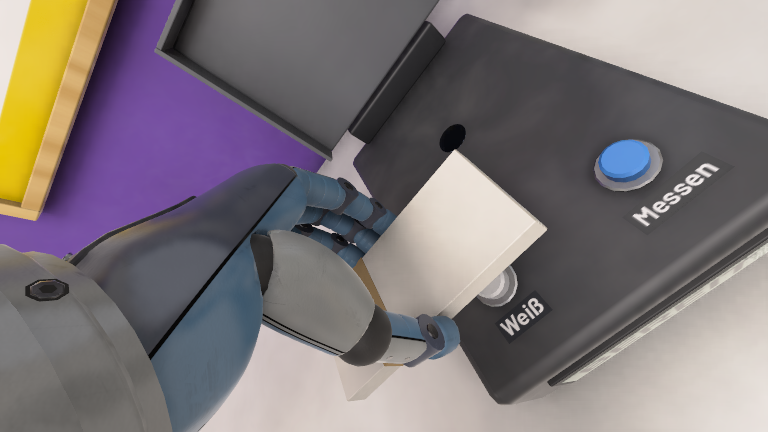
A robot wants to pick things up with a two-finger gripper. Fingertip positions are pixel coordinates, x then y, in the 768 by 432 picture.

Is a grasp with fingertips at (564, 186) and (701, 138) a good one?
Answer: Yes

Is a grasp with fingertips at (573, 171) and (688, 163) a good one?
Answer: Yes

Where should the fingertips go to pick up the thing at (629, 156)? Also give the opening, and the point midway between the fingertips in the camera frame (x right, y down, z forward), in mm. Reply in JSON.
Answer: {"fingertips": [[556, 207], [717, 114]], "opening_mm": 74, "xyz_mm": [120, -24, 156]}

